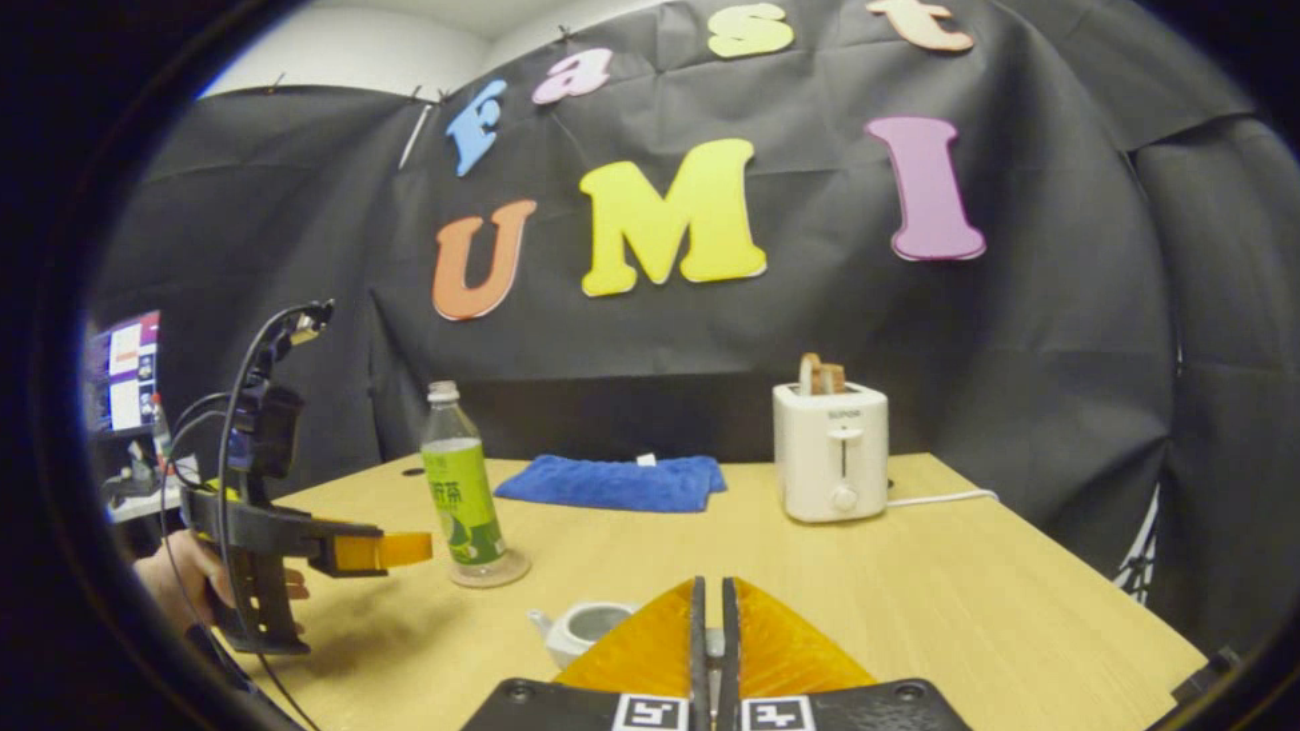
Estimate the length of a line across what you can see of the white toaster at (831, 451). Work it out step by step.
Real span ≈ 13.5 cm
Endpoints: (774, 453), (886, 450)
Span in pixels = √((886 - 774)² + (453 - 450)²) = 112 px
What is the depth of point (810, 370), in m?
0.59
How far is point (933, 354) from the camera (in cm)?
66.5
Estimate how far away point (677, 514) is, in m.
0.56
